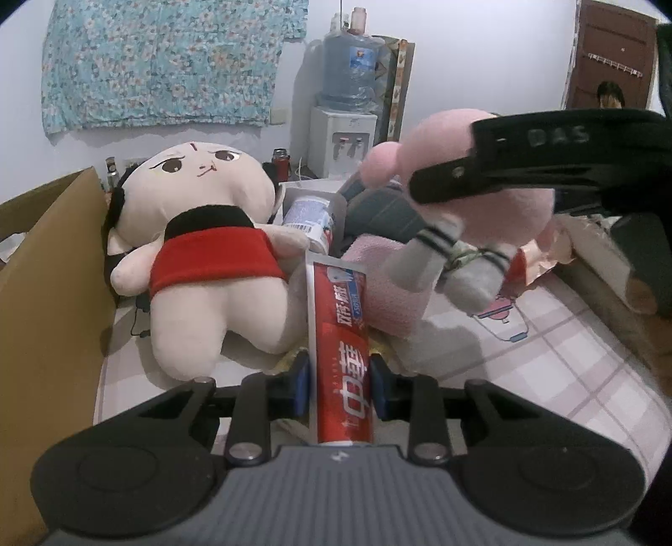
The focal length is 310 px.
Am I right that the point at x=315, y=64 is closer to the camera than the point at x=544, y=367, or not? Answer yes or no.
no

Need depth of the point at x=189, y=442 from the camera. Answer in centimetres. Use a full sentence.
The camera is separated from the point at x=189, y=442 by 6.1 cm.

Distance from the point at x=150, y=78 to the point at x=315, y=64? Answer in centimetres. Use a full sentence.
The segment joining the point at x=315, y=64 and the point at x=150, y=78 has a length of 82.5 cm.

